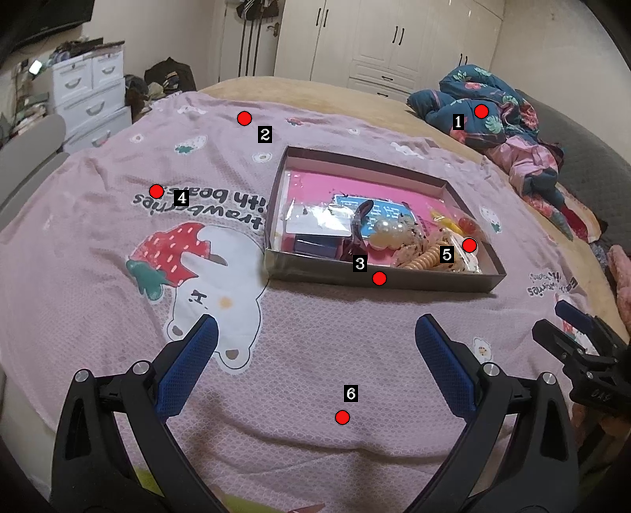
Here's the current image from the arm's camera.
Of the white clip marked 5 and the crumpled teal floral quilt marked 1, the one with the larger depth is the crumpled teal floral quilt.
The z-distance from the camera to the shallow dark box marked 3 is 23 cm.
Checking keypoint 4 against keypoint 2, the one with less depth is keypoint 4.
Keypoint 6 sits 15 cm from the camera.
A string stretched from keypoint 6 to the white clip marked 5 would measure 27 cm.
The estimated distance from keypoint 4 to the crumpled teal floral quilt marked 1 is 133 cm.
